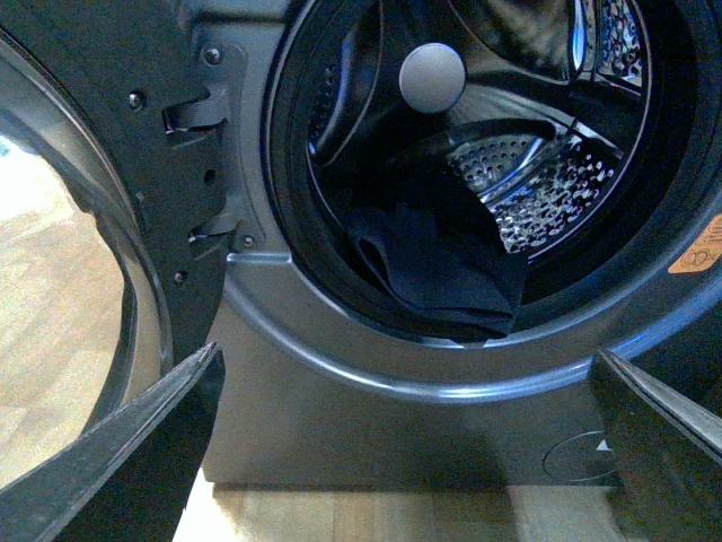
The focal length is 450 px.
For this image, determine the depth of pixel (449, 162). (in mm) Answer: It's 809 mm away.
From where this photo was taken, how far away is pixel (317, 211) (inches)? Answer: About 15.8 in.
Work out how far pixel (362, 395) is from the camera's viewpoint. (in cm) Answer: Close to 49.5 cm.
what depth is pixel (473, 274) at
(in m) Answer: The camera is 0.463 m from pixel (473, 274).
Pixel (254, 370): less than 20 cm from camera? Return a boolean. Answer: False
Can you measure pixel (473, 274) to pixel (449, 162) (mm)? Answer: Straight line: 404 mm.
